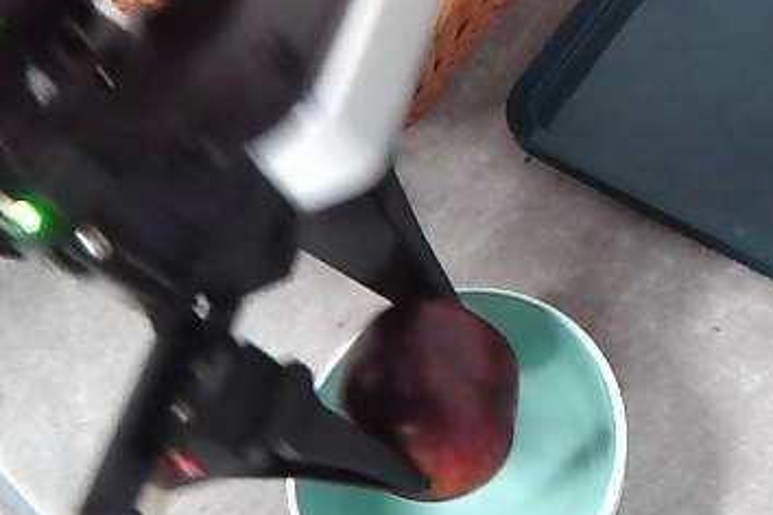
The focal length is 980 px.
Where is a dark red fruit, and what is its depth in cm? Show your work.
Location: (433, 369)
Edges: (379, 315), (496, 470)
Size in the image = √((496 − 379)² + (470 − 315)²) = 194 px
Real size ≈ 5.7 cm
Distance from the camera = focal length × real size ÷ size in the image = 980 × 5.7 ÷ 194 = 28.8 cm
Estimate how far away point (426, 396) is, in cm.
27.2
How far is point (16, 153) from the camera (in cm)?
18.7
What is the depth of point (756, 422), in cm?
35.4
